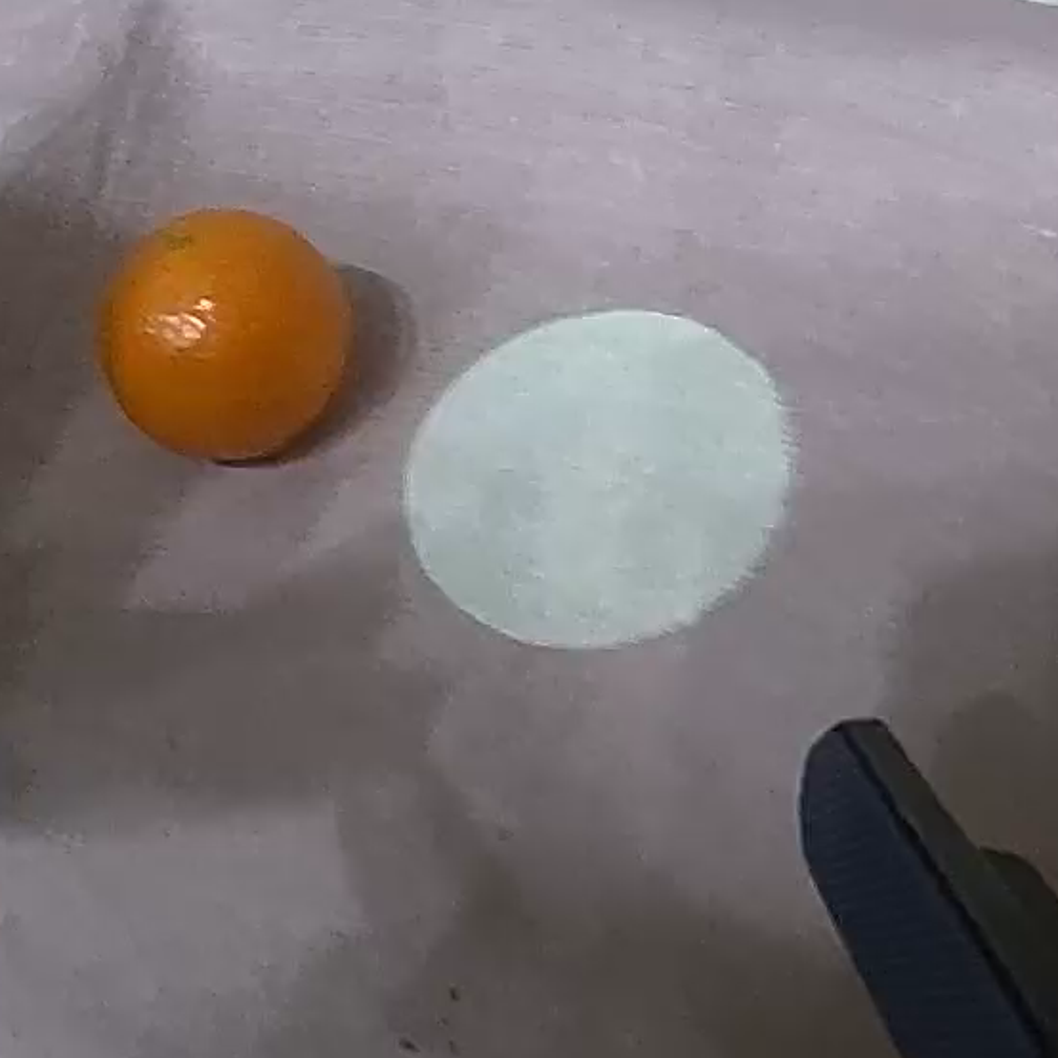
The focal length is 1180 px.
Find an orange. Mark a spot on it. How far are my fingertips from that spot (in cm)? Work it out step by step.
Where the fingertips would meet: at (416, 744), depth: about 12.9 cm
Orange: at (228, 335), depth: about 20.1 cm
Ahead = object depth - fingertip depth = 20.1 - 12.9 = 7.2 cm
Right of the fingertips: about -3.2 cm
Down from the fingertips: about -5.1 cm
Straight-line distance = sqrt(ahead^2 + right^2 + down^2) = sqrt(7.2^2 + (-3.2)^2 + (-5.1)^2) = 9.4 cm
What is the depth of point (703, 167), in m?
0.227
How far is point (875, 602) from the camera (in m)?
0.173
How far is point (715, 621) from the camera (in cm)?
18.2
